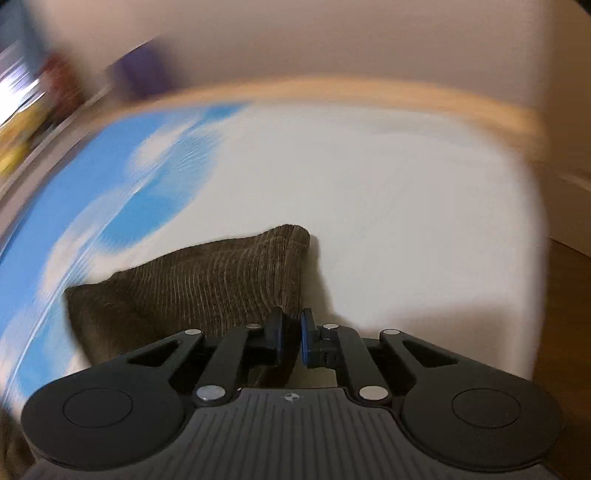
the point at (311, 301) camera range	21.8 centimeters
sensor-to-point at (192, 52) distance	81.1 centimeters
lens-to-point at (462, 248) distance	20.4 centimeters
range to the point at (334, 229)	25.2 centimeters
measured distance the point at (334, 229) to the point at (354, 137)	14.3 centimeters
